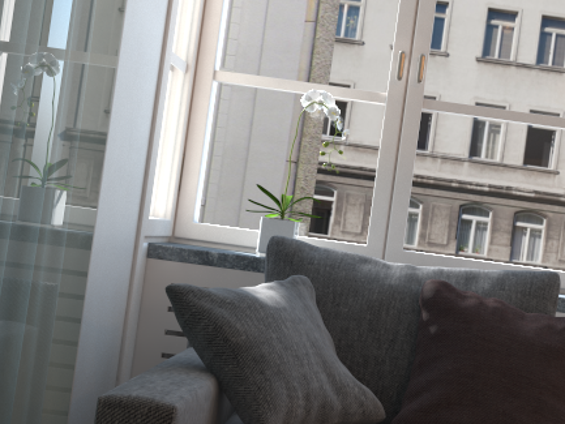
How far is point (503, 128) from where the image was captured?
58297 mm

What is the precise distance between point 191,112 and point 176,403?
5.61ft

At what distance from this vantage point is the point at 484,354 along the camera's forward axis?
2902mm

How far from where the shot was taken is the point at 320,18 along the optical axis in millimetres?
60818

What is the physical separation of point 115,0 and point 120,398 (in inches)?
39.8

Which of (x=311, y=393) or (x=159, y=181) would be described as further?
(x=159, y=181)

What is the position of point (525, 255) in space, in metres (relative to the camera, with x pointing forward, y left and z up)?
(57.33, -12.23, -2.18)

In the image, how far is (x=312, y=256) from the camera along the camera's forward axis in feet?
10.5

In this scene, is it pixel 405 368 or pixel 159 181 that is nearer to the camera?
pixel 405 368

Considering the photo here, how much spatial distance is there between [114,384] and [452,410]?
101 cm

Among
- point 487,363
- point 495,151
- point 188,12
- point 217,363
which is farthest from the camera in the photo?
point 495,151

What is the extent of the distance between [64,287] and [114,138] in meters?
0.44

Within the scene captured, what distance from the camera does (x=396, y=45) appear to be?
3.77 meters

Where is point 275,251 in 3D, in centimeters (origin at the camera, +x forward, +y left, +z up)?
(321, 2, -11)

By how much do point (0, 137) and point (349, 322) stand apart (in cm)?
120

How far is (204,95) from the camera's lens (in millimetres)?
3825

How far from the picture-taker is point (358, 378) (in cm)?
300

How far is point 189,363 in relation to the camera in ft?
9.23

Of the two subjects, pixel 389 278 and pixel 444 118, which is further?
pixel 444 118

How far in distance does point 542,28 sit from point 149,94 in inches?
2235

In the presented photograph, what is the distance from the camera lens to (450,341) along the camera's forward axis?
2942mm

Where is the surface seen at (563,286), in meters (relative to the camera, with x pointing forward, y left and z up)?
(3.69, -0.91, -0.24)

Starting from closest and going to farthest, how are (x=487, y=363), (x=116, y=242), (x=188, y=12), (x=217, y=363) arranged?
(x=217, y=363) < (x=487, y=363) < (x=116, y=242) < (x=188, y=12)
